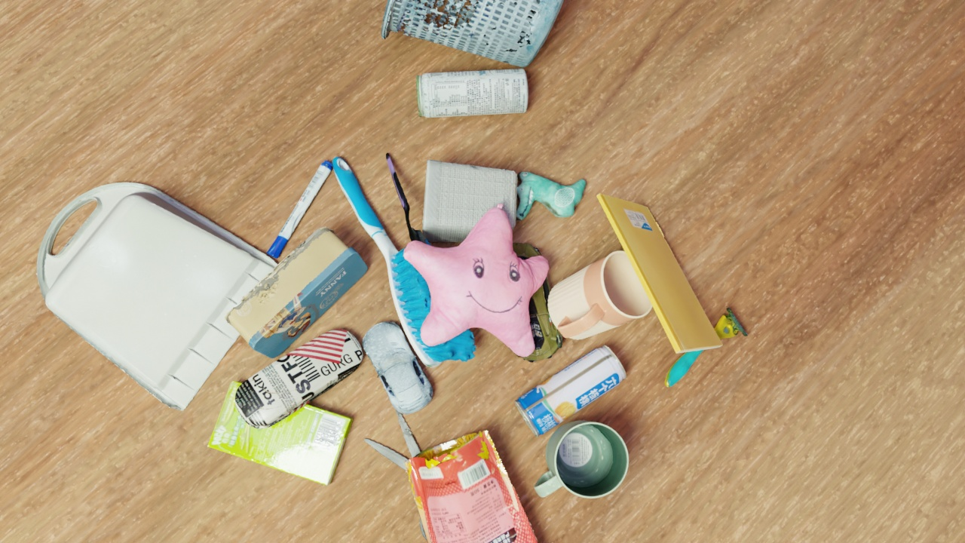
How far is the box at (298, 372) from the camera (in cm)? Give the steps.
Edges: (241, 416), (358, 340)
Physical size across the view ≈ 16.9 cm
Size in pixels = √((358 - 241)² + (416 - 340)²) = 140 px
Focal length ≈ 690 px
Distance = focal length × physical size / size in pixels = 690 × 16.9 / 140 = 83.3 cm
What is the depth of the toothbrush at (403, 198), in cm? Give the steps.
Edges: (386, 153), (423, 242)
Physical size across the view ≈ 12.2 cm
Size in pixels = √((423 - 386)² + (242 - 153)²) = 96 px
Distance = focal length × physical size / size in pixels = 690 × 12.2 / 96 = 87.7 cm
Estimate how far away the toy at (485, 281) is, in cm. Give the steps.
Edges: (500, 204), (501, 342)
Physical size across the view ≈ 16.1 cm
Size in pixels = √((501 - 500)² + (342 - 204)²) = 138 px
Distance = focal length × physical size / size in pixels = 690 × 16.1 / 138 = 80.5 cm
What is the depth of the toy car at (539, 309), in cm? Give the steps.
Edges: (532, 244), (542, 360)
Physical size across the view ≈ 14.8 cm
Size in pixels = √((542 - 532)² + (360 - 244)²) = 116 px
Distance = focal length × physical size / size in pixels = 690 × 14.8 / 116 = 88.0 cm
